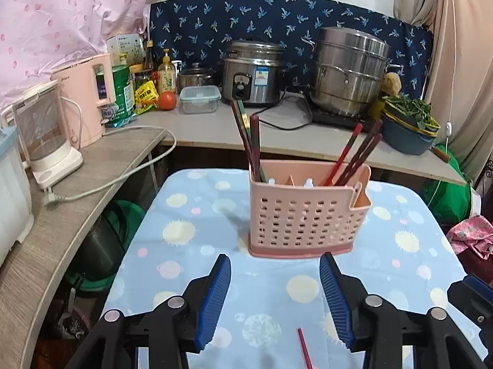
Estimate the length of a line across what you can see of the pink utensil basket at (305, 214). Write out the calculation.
Actual size: about 15.7 cm
Edges: (309, 257), (311, 161)
Apparent size = sqrt((311 - 309)^2 + (257 - 161)^2) = 96 px
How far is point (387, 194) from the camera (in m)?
0.55
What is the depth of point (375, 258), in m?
0.38
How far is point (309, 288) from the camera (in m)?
0.33
